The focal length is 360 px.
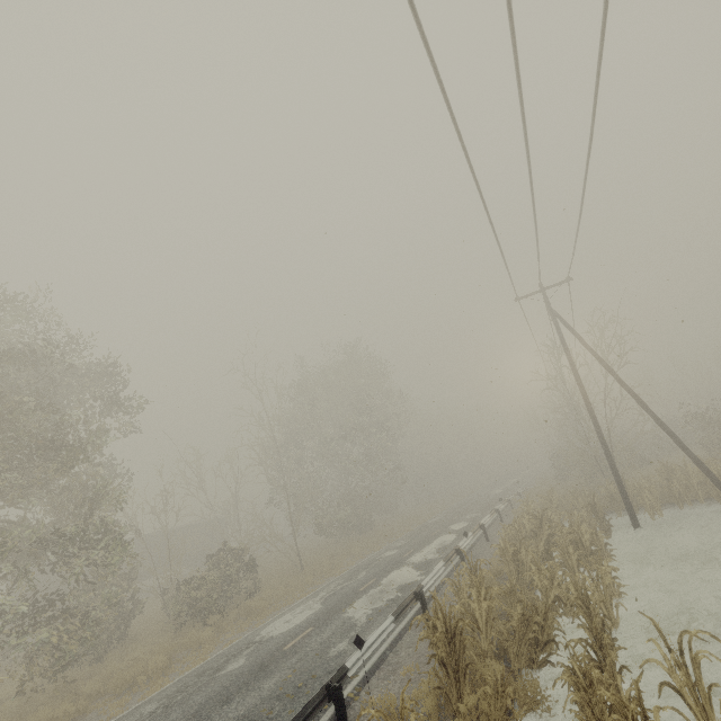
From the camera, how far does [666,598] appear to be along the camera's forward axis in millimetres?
10164

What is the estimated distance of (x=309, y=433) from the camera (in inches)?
1293

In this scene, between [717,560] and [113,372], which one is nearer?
[717,560]

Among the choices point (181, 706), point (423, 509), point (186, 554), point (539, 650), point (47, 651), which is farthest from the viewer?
point (423, 509)

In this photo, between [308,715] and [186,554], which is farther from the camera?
[186,554]

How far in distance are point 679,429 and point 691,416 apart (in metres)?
11.6

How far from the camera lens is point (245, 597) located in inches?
811

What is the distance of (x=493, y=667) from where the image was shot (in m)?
7.61

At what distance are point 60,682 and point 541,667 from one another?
724 inches

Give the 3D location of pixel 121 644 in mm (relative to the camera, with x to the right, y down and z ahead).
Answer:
(-11507, 13673, 17328)

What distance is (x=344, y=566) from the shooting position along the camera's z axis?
23578mm

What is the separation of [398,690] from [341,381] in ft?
88.3

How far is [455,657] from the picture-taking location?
22.3 feet

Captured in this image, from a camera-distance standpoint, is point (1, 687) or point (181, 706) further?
point (1, 687)

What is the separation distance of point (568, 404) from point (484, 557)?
38.9 feet

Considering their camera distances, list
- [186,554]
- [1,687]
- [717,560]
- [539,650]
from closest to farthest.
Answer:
[539,650] → [717,560] → [1,687] → [186,554]

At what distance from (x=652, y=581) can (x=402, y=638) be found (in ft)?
26.4

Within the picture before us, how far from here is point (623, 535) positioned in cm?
1603

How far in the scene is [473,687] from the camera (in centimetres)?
723

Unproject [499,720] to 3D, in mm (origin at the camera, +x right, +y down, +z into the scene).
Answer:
(2377, 6151, 6160)

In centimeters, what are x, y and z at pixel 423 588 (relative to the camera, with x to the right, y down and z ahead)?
(216, 788, 1245)
